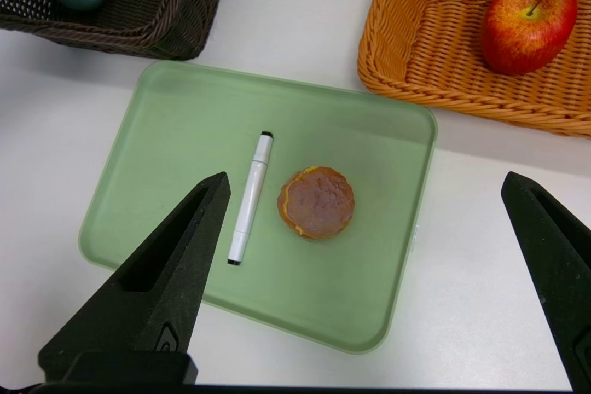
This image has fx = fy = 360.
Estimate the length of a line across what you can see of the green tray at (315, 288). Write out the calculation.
Physical size ≈ 27.5 cm
Edges: (226, 309), (287, 80)
Size in the image = √((287 − 226)² + (309 − 80)²) = 237 px
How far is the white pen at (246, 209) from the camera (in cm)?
40.5
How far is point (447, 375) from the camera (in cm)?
33.6
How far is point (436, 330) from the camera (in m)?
0.35
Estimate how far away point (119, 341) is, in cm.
6.0
